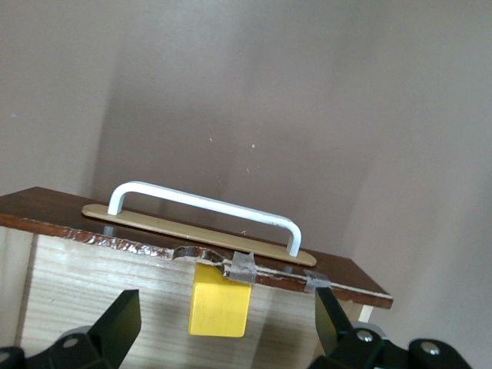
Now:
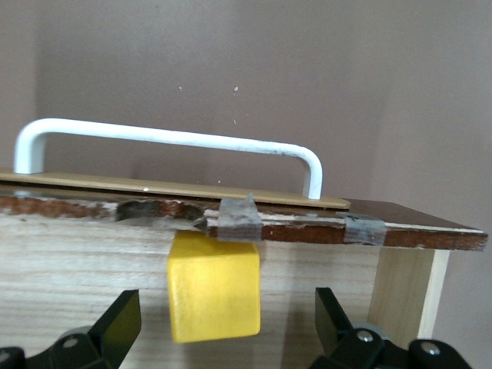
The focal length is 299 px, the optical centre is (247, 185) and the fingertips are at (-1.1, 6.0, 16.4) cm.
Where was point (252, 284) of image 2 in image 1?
[243, 306]
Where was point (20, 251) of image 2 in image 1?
[91, 255]
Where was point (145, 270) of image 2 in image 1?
[171, 280]
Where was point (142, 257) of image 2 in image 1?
[171, 271]
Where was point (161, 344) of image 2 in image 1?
[173, 331]
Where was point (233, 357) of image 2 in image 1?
[220, 349]
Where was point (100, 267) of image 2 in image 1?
[141, 273]
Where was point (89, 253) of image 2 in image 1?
[136, 263]
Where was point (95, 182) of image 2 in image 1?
[156, 227]
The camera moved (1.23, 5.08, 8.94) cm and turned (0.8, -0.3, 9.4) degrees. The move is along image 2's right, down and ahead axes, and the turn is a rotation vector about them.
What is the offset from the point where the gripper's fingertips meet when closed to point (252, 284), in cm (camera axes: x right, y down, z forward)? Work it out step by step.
Same point in image 1: (243, 306)
Lens distortion: small
With the camera's turn undone = (243, 306) rotated by (-0.8, 0.3, -9.4) degrees = (265, 310)
Parallax in y = 310 - 284 = 26 px
Pixels from centre = 310 - 185 = 125 px
Depth = (focal length * move down - pixels from centre * move ahead) / parallax = (299 * 5.08 - 125 * 8.94) / 26 = (1518.92 - 1117.5) / 26 = 401.42 / 26 = 15.4 cm
Right of the camera = (x - centre x) * depth / focal length = (252 - 247) * 15.4 / 299 = 0.3 cm
Down from the camera = (y - centre y) * depth / focal length = (284 - 185) * 15.4 / 299 = 5.1 cm
From the fingertips = (right, down, depth) - fingertips = (0.3, 5.1, 15.4) - (-1.1, 6.0, 16.4) = (1.4, -0.9, -1.0) cm
Between the fingers? yes
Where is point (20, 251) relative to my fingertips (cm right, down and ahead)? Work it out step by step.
Same point in image 1: (91, 255)
Lens distortion: small
With the camera's turn undone = (91, 255) rotated by (-0.8, 0.3, -9.4) degrees = (106, 284)
Parallax in x = 106 - 20 = 86 px
Pixels from centre = 106 - 247 = -141 px
Depth = (focal length * move right - pixels from centre * move ahead) / parallax = (299 * 1.23 - (-141) * 8.94) / 86 = (367.77 - (-1260.54)) / 86 = 1628.31 / 86 = 18.9 cm
Right of the camera ~ -14.6 cm
Down from the camera ~ 4.3 cm
From the fingertips = (right, down, depth) - fingertips = (-14.6, 4.3, 18.9) - (-1.1, 6.0, 16.4) = (-13.5, -1.7, 2.5) cm
Between the fingers? no
